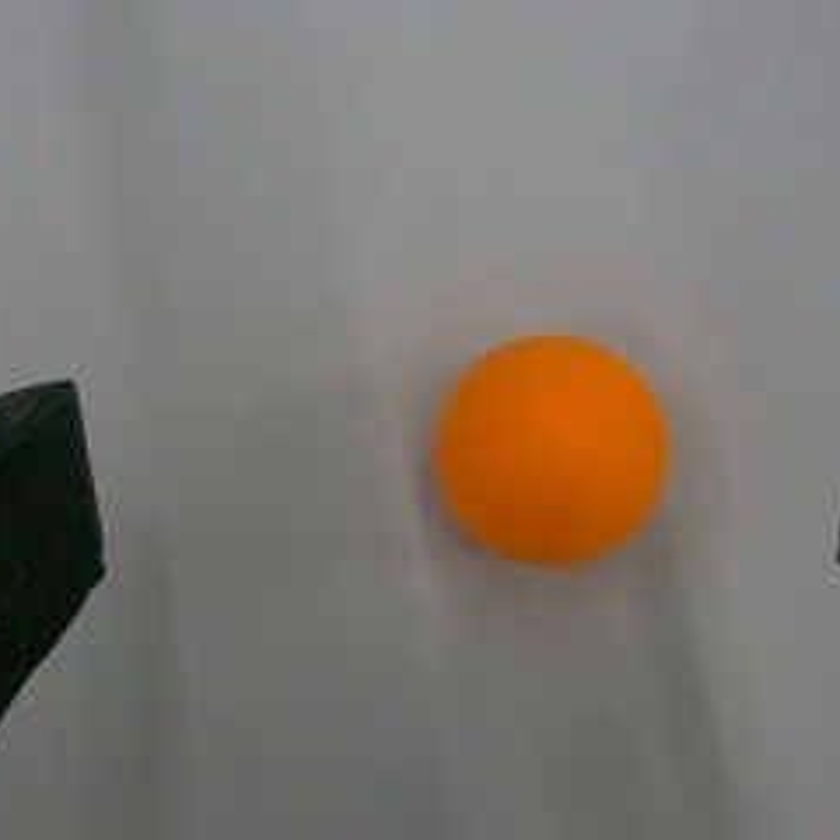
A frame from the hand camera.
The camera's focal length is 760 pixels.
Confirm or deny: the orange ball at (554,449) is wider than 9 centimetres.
No
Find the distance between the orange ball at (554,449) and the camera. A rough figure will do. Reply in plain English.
Along the camera's viewing axis, the orange ball at (554,449) is 0.12 metres out.
